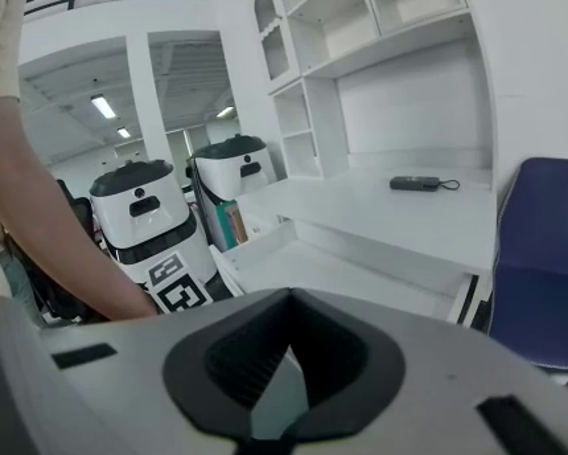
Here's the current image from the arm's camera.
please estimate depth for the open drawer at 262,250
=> Approximately 27.2 inches.
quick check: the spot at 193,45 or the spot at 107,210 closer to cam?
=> The spot at 107,210 is in front.
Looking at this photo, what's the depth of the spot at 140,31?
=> The depth is 43.1 inches.
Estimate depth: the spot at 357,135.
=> Somewhere near 37.6 inches.
